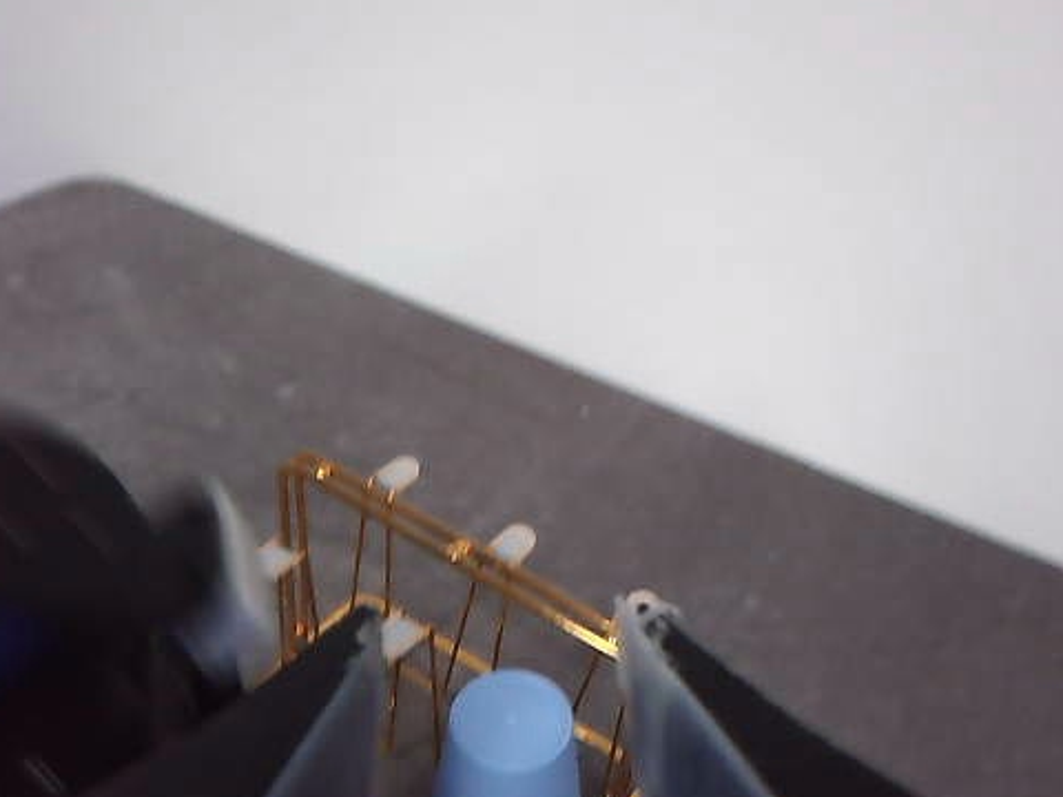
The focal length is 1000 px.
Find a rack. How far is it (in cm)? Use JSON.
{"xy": [457, 554], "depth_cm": 48.7}
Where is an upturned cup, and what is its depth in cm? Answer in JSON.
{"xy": [506, 793], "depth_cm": 43.3}
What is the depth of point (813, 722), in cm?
65.2
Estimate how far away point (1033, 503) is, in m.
0.792
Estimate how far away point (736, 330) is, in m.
0.829
